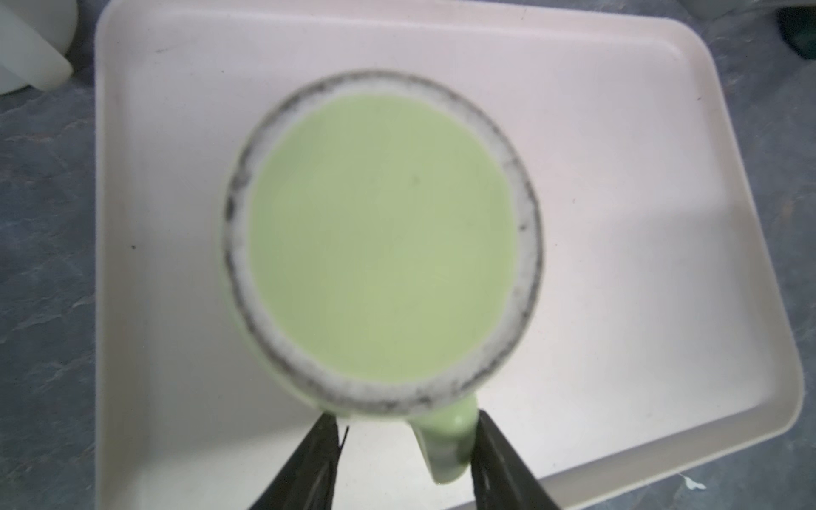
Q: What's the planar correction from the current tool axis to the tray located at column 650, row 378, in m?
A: 0.152 m to the right; 0.053 m down
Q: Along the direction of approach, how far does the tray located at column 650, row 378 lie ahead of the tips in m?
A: about 0.063 m
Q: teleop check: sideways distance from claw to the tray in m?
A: 0.152 m to the right
